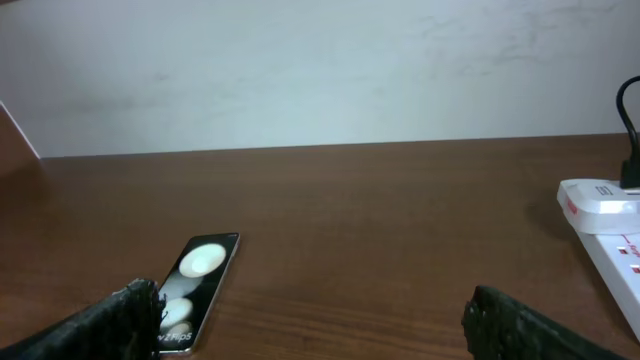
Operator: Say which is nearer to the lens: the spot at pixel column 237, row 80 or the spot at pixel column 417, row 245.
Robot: the spot at pixel column 417, row 245
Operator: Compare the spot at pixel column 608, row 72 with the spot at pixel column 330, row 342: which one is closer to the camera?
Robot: the spot at pixel column 330, row 342
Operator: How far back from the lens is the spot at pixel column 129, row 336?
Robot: 3.2 inches
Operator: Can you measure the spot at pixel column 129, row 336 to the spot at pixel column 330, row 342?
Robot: 9.0 inches
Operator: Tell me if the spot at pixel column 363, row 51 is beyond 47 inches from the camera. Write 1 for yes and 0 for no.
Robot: 0
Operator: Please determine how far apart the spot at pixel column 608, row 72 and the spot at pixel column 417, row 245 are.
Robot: 16.2 inches
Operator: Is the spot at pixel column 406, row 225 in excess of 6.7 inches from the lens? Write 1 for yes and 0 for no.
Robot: 1
